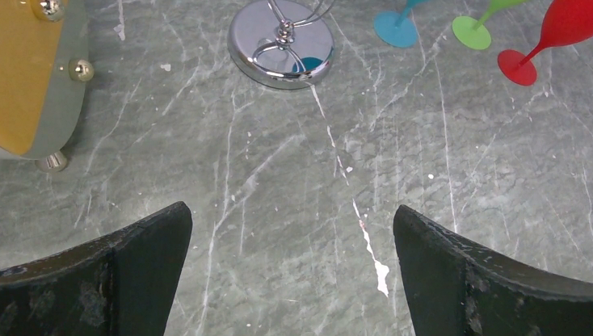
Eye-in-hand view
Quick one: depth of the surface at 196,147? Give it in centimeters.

Its depth is about 40 cm.

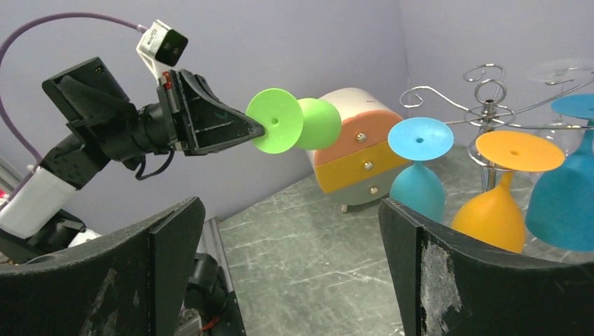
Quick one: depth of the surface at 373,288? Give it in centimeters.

Its depth is about 59 cm.

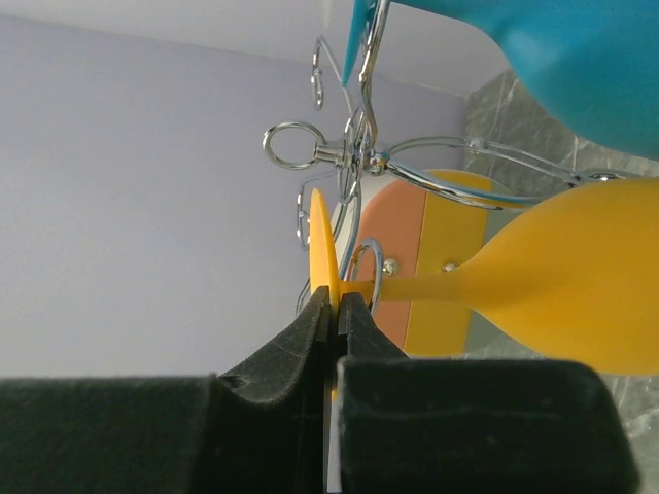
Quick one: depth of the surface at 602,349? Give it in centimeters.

Its depth is about 14 cm.

